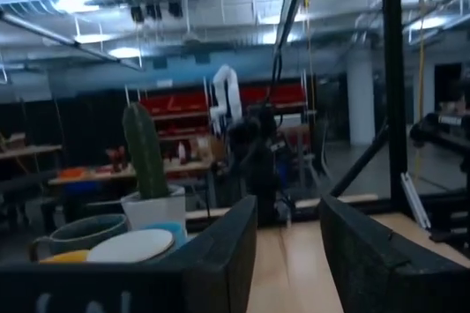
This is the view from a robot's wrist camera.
**Question:** Distance between end-effector fingertips and the mug at x=60, y=242, in cm? Round it.
**Answer:** 41 centimetres.

